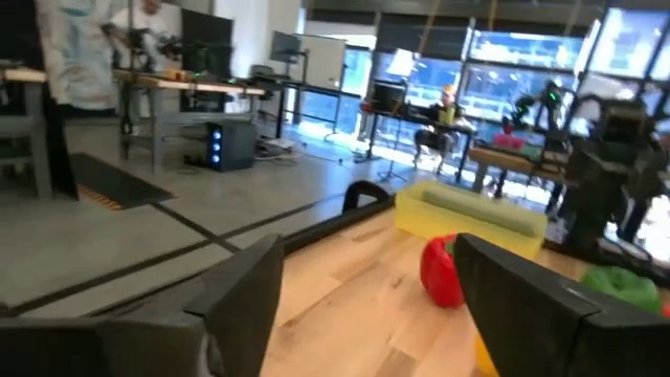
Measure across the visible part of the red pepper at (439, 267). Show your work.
Real size ≈ 8.6 cm
Endpoints: (436, 237), (444, 307)
Size in the image = sqrt((444 - 436)^2 + (307 - 237)^2) = 70 px
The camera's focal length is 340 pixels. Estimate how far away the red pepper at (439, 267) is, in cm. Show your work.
Distance = focal length * real size / size in the image = 340 * 8.6 / 70 = 41.8 cm
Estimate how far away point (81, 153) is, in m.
3.445
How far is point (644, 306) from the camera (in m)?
0.382
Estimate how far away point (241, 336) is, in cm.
7.3
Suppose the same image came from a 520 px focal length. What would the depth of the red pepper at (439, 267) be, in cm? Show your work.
Distance = focal length * real size / size in the image = 520 * 8.6 / 70 = 63.9 cm
